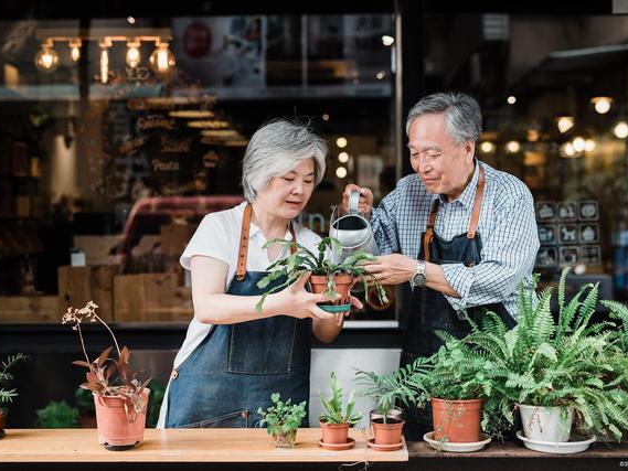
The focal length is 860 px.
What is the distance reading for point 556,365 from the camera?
228cm

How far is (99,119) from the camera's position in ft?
25.1

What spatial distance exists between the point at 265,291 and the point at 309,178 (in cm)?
38

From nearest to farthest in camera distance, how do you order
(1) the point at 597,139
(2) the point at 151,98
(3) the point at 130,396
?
(3) the point at 130,396, (2) the point at 151,98, (1) the point at 597,139

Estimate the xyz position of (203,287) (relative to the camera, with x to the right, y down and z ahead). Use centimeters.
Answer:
(-33, 16, 258)

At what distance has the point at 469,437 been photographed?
7.50ft

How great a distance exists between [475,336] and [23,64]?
6.35 metres

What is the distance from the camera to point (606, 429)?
233 cm

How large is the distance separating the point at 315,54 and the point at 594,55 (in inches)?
124

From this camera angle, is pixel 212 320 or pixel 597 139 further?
pixel 597 139

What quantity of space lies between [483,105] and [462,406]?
8312 millimetres

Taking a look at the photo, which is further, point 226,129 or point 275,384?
point 226,129

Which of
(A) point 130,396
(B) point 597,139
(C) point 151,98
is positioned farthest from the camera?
(B) point 597,139

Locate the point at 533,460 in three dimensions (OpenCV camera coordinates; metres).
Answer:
(0.58, 0.60, 2.28)

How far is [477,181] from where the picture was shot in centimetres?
289

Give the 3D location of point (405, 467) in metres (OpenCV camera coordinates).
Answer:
(0.24, 0.61, 2.26)

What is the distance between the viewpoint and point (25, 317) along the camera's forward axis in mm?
5862

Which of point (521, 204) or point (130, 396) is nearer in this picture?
point (130, 396)

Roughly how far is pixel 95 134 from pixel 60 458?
5.74 meters

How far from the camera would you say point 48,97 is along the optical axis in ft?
25.7

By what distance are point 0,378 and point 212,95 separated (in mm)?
5899

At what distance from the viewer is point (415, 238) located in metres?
3.11

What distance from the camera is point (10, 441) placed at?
95.3 inches
